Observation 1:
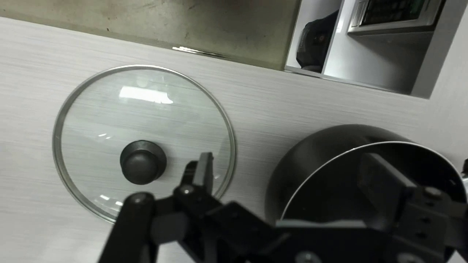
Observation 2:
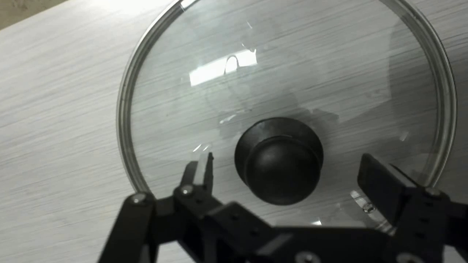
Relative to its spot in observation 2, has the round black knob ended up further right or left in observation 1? left
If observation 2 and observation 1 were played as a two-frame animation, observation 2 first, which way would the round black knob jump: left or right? left
